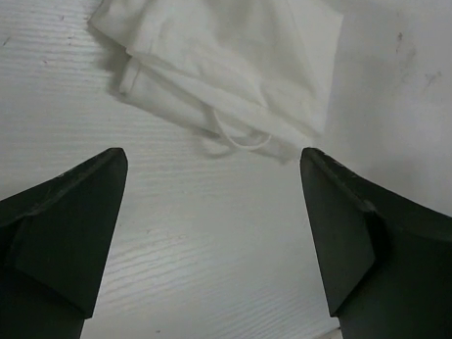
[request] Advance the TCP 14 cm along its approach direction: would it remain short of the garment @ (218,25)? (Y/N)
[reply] N.
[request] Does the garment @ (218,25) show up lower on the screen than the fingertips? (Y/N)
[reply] N.
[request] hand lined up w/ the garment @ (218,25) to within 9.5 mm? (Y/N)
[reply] N.
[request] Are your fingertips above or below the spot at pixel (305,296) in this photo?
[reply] Above.
